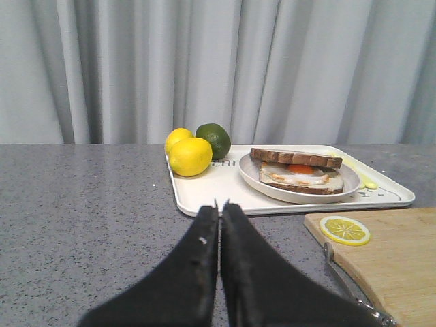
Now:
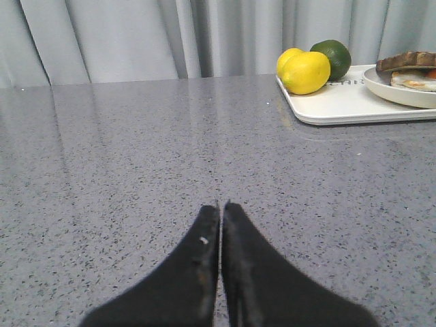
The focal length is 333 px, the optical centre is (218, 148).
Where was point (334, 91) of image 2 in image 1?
[215, 174]
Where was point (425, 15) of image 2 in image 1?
[290, 104]
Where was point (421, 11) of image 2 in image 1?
[287, 101]
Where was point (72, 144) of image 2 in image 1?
out of view
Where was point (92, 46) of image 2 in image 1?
out of view
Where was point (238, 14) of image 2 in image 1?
[131, 87]
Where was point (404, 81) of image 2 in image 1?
[269, 173]
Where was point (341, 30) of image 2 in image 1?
[224, 111]
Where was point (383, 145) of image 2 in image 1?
hidden
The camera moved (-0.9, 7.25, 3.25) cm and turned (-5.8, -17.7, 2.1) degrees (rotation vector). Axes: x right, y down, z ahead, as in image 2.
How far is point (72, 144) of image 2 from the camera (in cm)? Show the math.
In image 1: out of view, so can't triangulate
Estimated depth ~ 41.8 cm
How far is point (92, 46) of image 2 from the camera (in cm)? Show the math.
In image 1: out of view, so can't triangulate
Estimated depth ~ 69.5 cm
